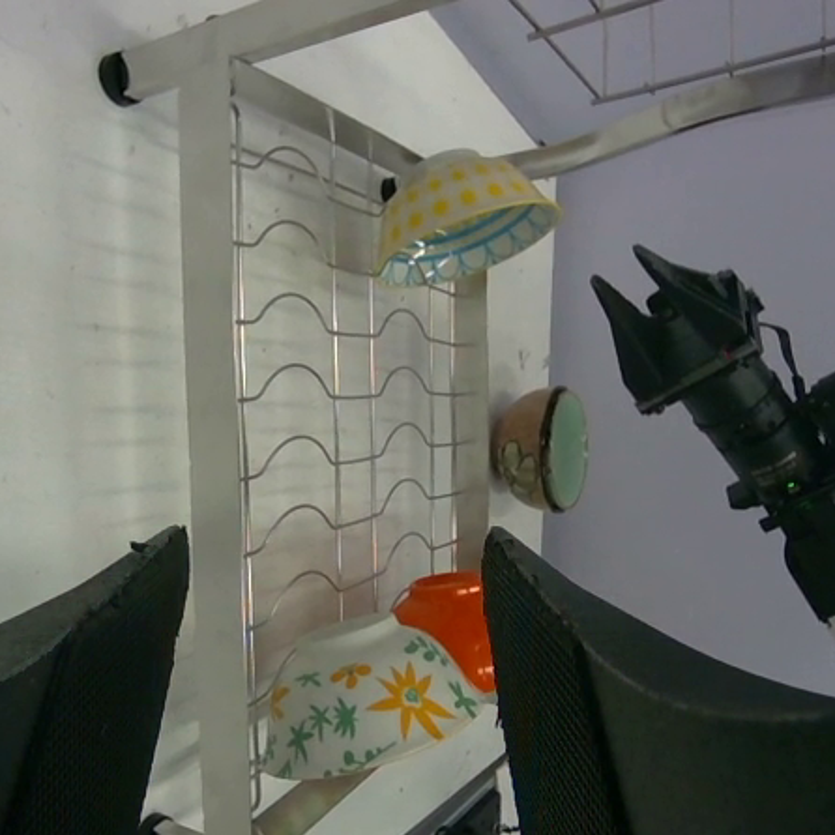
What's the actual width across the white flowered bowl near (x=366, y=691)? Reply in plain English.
The real-world width of the white flowered bowl near (x=366, y=691) is close to 9.5 centimeters.
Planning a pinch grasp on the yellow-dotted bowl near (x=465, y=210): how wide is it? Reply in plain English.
The yellow-dotted bowl near (x=465, y=210) measures 9.8 centimeters across.
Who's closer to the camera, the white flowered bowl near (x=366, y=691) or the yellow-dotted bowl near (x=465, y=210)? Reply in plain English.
The white flowered bowl near (x=366, y=691) and the yellow-dotted bowl near (x=465, y=210) differ in depth, and the closer of them is the white flowered bowl.
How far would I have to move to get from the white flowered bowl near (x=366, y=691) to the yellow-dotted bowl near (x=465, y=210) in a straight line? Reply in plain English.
The Euclidean distance from the white flowered bowl near (x=366, y=691) to the yellow-dotted bowl near (x=465, y=210) measures 26.6 centimeters.
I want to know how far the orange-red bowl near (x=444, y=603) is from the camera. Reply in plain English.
In camera coordinates, the orange-red bowl near (x=444, y=603) has a depth of 47.2 centimeters.
